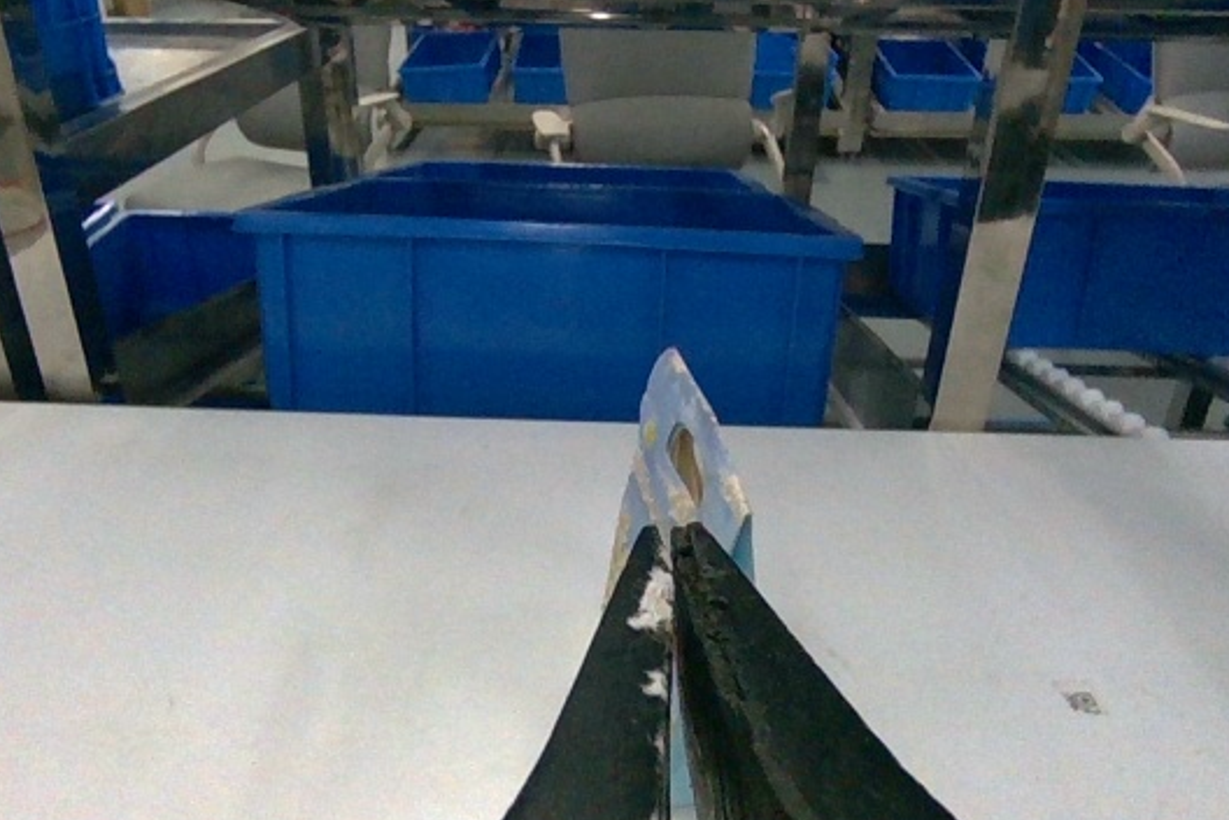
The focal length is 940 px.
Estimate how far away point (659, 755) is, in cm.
7.1
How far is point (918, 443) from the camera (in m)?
0.648
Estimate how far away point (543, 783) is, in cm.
6.6
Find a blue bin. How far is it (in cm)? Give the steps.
Pixel: (448, 329)
Edges: (262, 289), (839, 300)
Size in pixels = sqrt((839 - 262)^2 + (300 - 289)^2) = 577 px
Actual size: about 43.7 cm
Depth = focal length * actual size / size in pixels = 940 * 43.7 / 577 = 71.2 cm
